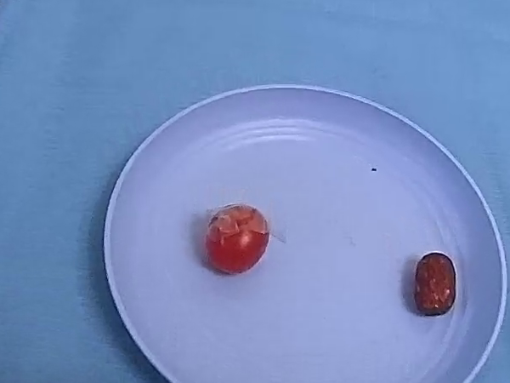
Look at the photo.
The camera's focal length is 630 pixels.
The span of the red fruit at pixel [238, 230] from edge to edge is 30 millimetres.
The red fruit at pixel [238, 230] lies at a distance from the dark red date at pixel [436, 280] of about 103 millimetres.
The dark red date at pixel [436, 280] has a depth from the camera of 308 millimetres.
